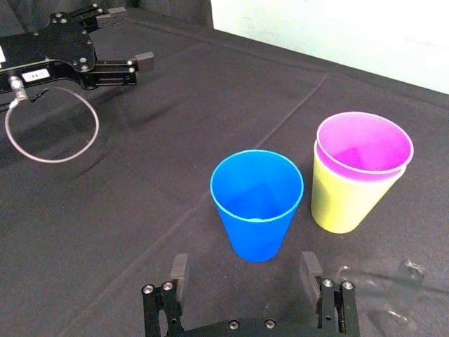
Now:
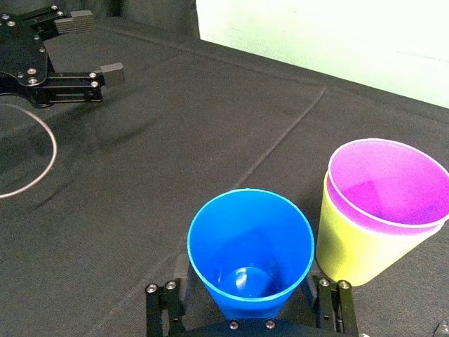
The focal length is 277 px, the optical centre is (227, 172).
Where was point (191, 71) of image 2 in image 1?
[206, 59]
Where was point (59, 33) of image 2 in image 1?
[99, 27]
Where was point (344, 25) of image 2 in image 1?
[351, 13]
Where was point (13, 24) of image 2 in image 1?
[65, 21]
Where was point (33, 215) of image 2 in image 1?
[79, 179]
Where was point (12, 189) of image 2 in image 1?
[61, 159]
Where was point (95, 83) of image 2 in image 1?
[132, 69]
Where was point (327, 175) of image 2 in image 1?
[317, 141]
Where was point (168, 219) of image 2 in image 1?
[190, 182]
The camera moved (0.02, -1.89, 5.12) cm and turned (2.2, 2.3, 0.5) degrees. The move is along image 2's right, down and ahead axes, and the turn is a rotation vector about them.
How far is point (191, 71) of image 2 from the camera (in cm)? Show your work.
Same point in image 1: (206, 59)
Lens distortion: small
Without the rotation = (206, 59) rotated by (-2.2, -2.3, -0.5) degrees = (194, 71)
Shift in x = 194 - 191 = 3 px, too small to triangulate
Depth by eye ≈ 44.1 cm
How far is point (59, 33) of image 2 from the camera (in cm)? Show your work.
Same point in image 1: (99, 27)
Lens distortion: small
Without the rotation = (99, 27) rotated by (-2.2, -2.3, -0.5) degrees = (87, 39)
Shift in x = 87 - 59 = 28 px
Pixels from centre = 87 - 227 = -140 px
Depth = (focal length * move right - pixels from centre * move ahead) / shift = (277 * 0.02 - (-140) * 5.12) / 28 = (5.54 - (-716.8)) / 28 = 722.34 / 28 = 25.8 cm
